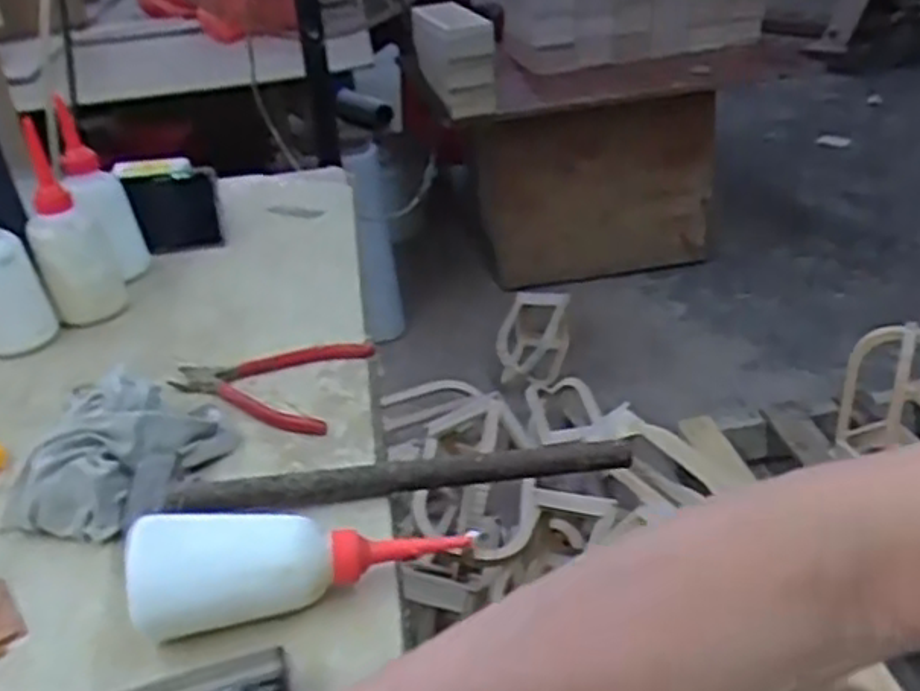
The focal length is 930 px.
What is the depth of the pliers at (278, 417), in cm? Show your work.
Edge pixels: (169, 383), (375, 354)
Physical size across the view ~ 15.6 cm
Size in pixels = sqrt((375 - 169)**2 + (383 - 354)**2) = 208 px
Depth = focal length * physical size / size in pixels = 930 * 15.6 / 208 = 69.8 cm
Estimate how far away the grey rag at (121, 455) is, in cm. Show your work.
Edge pixels: (45, 535), (210, 406)
Physical size across the view ~ 13.7 cm
Size in pixels = sqrt((210 - 45)**2 + (535 - 406)**2) = 209 px
Depth = focal length * physical size / size in pixels = 930 * 13.7 / 209 = 61.0 cm
